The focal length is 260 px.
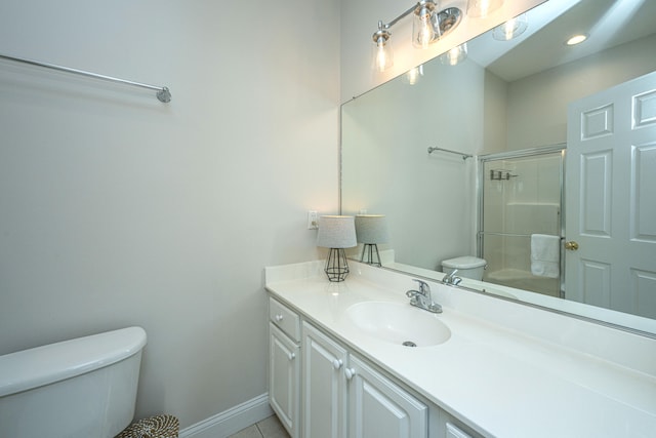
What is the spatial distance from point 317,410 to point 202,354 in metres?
0.68

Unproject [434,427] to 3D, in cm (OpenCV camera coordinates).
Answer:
(27, 52, 65)

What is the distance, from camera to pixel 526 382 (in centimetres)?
67

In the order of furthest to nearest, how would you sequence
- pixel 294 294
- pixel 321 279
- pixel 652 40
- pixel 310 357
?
pixel 321 279, pixel 294 294, pixel 310 357, pixel 652 40

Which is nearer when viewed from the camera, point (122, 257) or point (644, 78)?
point (644, 78)

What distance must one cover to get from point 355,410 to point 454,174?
1071mm

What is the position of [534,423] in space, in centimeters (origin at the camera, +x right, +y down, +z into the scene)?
(43, 42, 54)

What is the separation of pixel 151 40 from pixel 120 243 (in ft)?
3.09

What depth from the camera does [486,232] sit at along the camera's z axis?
3.63 ft

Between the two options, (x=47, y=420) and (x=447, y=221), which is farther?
(x=447, y=221)

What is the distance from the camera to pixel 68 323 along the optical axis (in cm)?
106

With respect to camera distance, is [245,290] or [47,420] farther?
[245,290]

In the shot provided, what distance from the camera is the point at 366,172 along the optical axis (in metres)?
1.69

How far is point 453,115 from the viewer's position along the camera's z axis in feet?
4.14

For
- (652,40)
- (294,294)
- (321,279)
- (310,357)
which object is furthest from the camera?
(321,279)

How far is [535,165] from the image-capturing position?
94 cm

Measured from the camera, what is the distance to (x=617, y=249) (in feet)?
2.56

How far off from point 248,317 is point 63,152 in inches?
44.0

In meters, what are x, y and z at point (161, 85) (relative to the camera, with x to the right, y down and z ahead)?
(-0.79, -0.63, 1.23)

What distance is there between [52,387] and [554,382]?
58.6 inches

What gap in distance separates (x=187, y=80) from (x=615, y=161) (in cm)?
172

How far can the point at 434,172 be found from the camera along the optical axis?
1365 millimetres

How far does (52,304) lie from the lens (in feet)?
3.39
